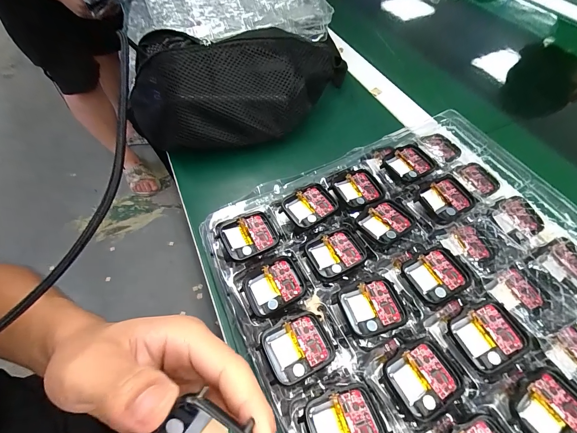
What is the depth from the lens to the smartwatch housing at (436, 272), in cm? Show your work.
Edges: (422, 253), (450, 298)
True span across the view ≈ 4.0 cm
Span in the image = √((450 − 422)² + (298 − 253)²) = 53 px
Focal length ≈ 300 px
Depth = focal length × true span / span in the image = 300 × 4.0 / 53 = 22.6 cm
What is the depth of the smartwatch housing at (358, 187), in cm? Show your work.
Edges: (338, 195), (373, 177)
True span across the view ≈ 3.6 cm
Span in the image = √((373 − 338)² + (195 − 177)²) = 39 px
Depth = focal length × true span / span in the image = 300 × 3.6 / 39 = 27.7 cm
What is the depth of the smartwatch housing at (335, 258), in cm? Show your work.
Edges: (312, 266), (357, 240)
True span across the view ≈ 4.2 cm
Span in the image = √((357 − 312)² + (266 − 240)²) = 52 px
Depth = focal length × true span / span in the image = 300 × 4.2 / 52 = 24.2 cm
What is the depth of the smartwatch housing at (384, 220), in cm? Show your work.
Edges: (369, 206), (398, 239)
True span across the view ≈ 3.6 cm
Span in the image = √((398 − 369)² + (239 − 206)²) = 44 px
Depth = focal length × true span / span in the image = 300 × 3.6 / 44 = 24.5 cm
